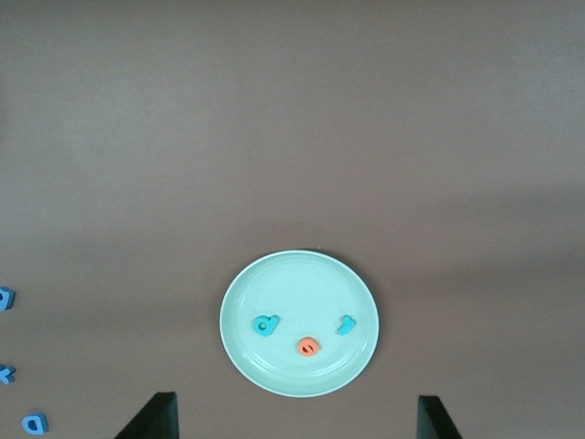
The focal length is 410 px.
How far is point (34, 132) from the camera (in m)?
0.48
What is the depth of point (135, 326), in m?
0.54
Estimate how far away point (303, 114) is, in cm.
46.6
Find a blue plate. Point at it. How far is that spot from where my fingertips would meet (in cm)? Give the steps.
Where the fingertips would meet: at (301, 404), depth ≈ 16.4 cm
Blue plate: at (296, 300), depth ≈ 51.4 cm
Ahead = object depth - fingertip depth = 51.4 - 16.4 = 35.0 cm
Right of the fingertips ≈ -2.9 cm
Down from the fingertips ≈ -0.3 cm
Distance = √(ahead² + right² + down²) = √(35.0² + (-2.9)² + (-0.3)²) = 35.1 cm
